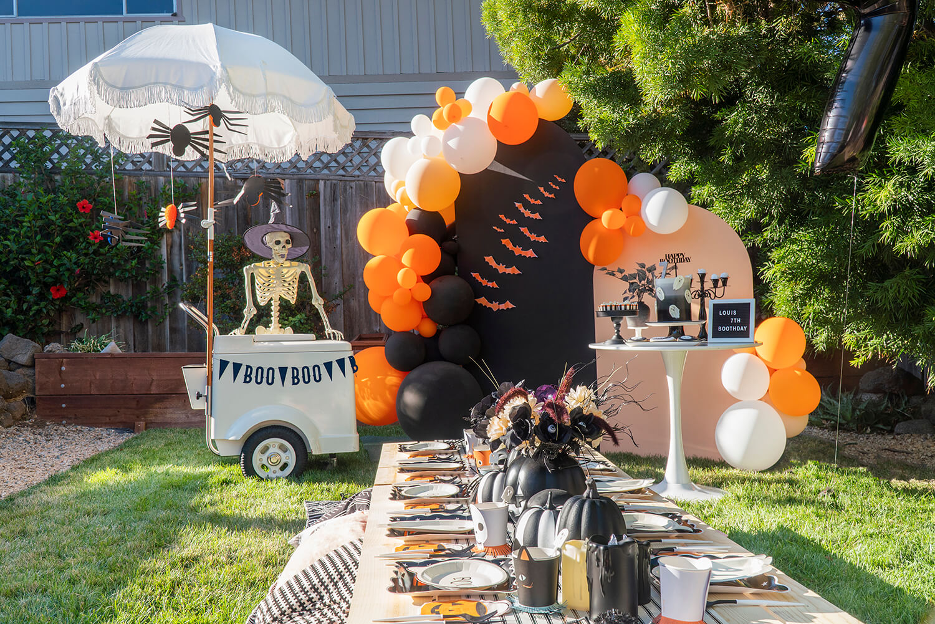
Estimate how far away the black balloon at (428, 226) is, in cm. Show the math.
Opposite edges: (405, 219), (446, 232)
True span ≈ 29.8 cm
Span in pixels = √((446 - 405)² + (232 - 219)²) = 43 px
Focal length ≈ 670 px
Depth = focal length × true span / span in pixels = 670 × 29.8 / 43 = 464.3 cm
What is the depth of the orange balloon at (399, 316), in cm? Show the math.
Opposite edges: (379, 313), (422, 313)
True span ≈ 28.4 cm
Span in pixels = 422 - 379 = 43 px
Depth = focal length × true span / span in pixels = 670 × 28.4 / 43 = 442.5 cm
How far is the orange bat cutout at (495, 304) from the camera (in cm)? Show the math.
Opposite edges: (475, 300), (514, 307)
True span ≈ 27.3 cm
Span in pixels = √((514 - 475)² + (307 - 300)²) = 40 px
Depth = focal length × true span / span in pixels = 670 × 27.3 / 40 = 457.3 cm
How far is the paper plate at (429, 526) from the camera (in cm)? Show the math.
Opposite edges: (386, 526), (473, 526)
True span ≈ 21.4 cm
Span in pixels = 473 - 386 = 87 px
Depth = focal length × true span / span in pixels = 670 × 21.4 / 87 = 164.8 cm
